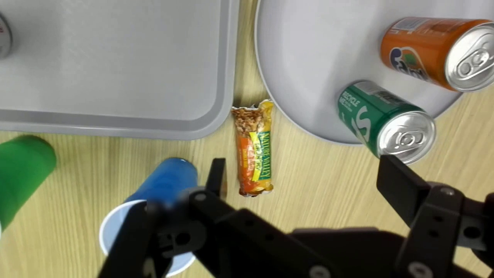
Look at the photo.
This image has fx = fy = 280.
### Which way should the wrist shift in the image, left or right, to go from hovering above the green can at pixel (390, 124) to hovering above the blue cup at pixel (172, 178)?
left

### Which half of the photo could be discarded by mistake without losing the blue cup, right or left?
right

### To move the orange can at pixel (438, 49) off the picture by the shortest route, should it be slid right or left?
right

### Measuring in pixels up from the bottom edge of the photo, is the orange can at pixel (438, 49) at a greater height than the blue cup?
yes

